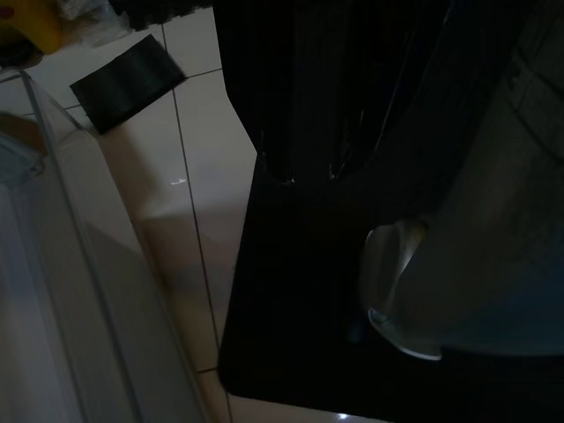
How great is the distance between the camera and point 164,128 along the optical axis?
61.1 centimetres

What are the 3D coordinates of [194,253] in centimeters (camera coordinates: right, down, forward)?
(-15.6, 8.2, 63.7)

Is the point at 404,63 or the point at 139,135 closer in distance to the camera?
the point at 404,63

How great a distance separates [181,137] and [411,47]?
595 mm

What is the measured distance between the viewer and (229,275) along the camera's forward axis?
2.131ft

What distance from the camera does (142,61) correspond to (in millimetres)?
606

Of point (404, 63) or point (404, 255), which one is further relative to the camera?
point (404, 255)

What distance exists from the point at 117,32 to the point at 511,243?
2.156ft

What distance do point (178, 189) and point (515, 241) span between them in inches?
22.10

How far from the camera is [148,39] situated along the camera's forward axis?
60.4 cm

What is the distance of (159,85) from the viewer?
24.31 inches

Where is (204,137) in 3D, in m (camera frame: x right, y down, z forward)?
(-0.135, -0.121, 0.624)

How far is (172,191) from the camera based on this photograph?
0.62 meters

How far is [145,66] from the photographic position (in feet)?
2.00

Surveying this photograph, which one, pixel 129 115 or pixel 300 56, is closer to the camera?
pixel 300 56

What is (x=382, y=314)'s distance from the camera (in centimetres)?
29.4

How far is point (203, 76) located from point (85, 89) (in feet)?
0.64

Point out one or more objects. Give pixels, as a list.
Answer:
- dark mat (291, 291)
